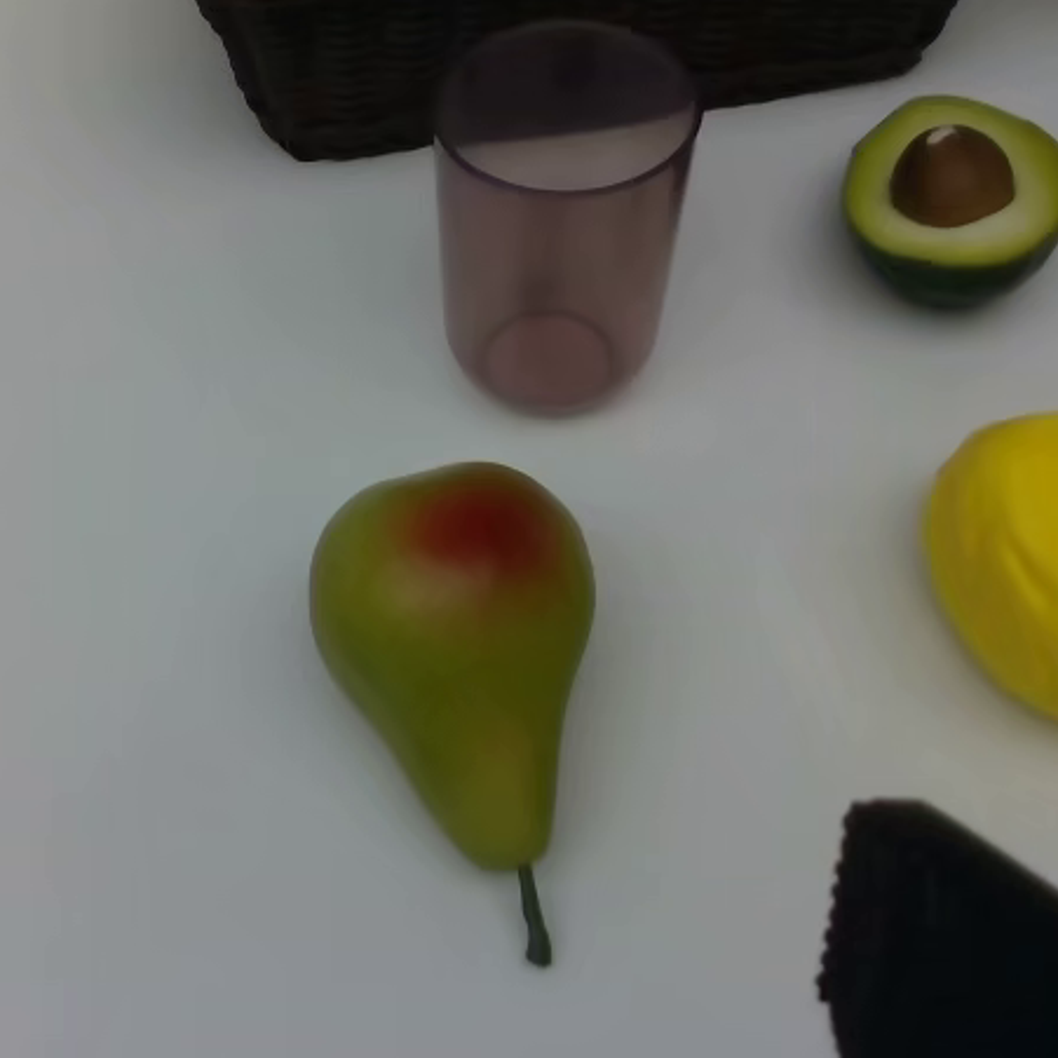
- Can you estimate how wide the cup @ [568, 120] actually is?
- Just about 2.5 inches.
